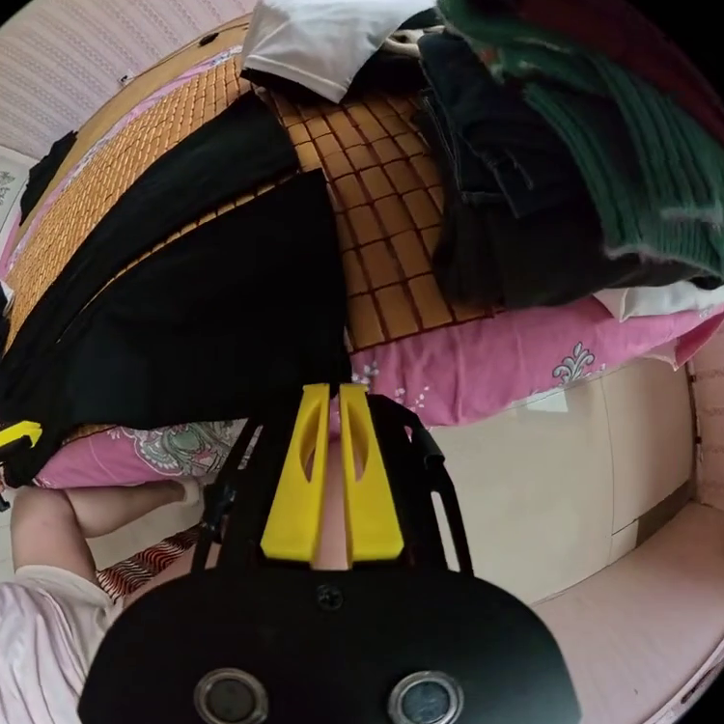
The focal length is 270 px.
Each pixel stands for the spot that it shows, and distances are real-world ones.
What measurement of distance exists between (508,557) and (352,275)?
0.825 m

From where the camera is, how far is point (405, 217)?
0.195 metres

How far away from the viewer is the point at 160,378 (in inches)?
7.64

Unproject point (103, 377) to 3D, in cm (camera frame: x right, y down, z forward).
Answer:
(-27.3, 1.1, 20.4)

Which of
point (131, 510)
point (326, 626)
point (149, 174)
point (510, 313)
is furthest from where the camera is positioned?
point (131, 510)

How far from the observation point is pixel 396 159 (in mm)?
206

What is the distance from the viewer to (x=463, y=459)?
2.111ft

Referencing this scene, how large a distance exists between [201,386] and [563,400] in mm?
808

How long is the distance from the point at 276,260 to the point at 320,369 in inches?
3.67

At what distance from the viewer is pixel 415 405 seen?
0.622 feet

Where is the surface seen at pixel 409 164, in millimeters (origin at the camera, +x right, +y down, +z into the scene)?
(46, -172, 202)

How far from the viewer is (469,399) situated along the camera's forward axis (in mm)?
194

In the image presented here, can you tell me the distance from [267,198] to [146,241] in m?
0.165

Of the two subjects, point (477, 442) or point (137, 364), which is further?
point (477, 442)

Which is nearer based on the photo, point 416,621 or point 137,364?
point 416,621

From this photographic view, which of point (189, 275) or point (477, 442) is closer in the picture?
point (189, 275)

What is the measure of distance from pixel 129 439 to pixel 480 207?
362mm

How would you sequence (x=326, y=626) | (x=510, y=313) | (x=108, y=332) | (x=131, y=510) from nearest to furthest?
1. (x=326, y=626)
2. (x=510, y=313)
3. (x=108, y=332)
4. (x=131, y=510)

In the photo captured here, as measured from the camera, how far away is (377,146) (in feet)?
0.693

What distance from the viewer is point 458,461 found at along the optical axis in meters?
0.644

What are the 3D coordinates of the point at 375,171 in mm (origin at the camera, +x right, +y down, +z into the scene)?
(16, -166, 206)

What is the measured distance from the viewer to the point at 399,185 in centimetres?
20.0

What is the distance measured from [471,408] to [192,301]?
246 millimetres
